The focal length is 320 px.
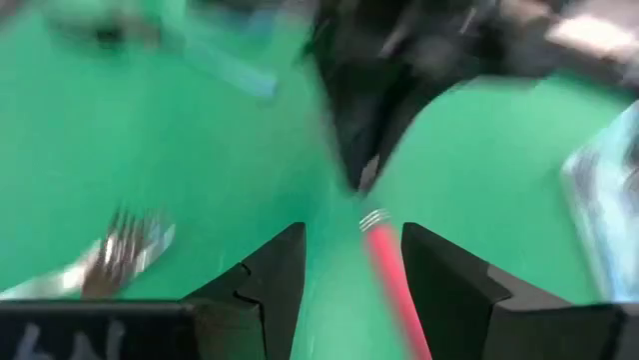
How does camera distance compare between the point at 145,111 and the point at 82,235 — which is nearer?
the point at 82,235

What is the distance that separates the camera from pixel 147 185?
23.5 centimetres

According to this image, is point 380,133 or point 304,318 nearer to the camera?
point 380,133

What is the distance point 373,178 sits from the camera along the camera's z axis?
17.8cm

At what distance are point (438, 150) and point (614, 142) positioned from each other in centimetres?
17.3

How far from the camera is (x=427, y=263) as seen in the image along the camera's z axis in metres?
0.085

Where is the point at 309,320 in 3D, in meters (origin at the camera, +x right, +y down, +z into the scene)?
(-0.009, 0.093, 0.217)

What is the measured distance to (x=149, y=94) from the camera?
0.895 ft

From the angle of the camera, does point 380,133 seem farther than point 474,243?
No

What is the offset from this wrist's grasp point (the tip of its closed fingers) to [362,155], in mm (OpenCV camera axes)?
(10, -32, 59)

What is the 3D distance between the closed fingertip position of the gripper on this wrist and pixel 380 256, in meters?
0.153

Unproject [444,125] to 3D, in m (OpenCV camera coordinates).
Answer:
(0.130, -0.059, 0.345)

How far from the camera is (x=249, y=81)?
0.306m

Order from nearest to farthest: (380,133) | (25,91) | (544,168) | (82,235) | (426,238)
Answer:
(426,238), (380,133), (82,235), (25,91), (544,168)

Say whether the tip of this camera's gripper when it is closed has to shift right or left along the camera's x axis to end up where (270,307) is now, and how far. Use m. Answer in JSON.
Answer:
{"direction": "left", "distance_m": 0.021}

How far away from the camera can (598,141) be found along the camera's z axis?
1.088ft

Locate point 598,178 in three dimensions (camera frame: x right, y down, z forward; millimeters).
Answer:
(276, -3, 321)

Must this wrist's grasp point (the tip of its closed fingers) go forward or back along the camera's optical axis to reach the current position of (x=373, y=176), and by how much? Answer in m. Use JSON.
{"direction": "forward", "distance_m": 0.068}

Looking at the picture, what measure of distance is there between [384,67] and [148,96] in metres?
0.216

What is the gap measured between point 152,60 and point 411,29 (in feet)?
0.810

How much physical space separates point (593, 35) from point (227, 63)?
0.585m

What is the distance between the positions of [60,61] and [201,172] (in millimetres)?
157

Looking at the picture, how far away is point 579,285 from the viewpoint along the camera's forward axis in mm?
286

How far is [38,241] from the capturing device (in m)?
0.201

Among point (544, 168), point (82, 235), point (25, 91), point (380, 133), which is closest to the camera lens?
point (380, 133)

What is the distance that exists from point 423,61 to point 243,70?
0.688 feet

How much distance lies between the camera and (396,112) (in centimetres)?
16.2
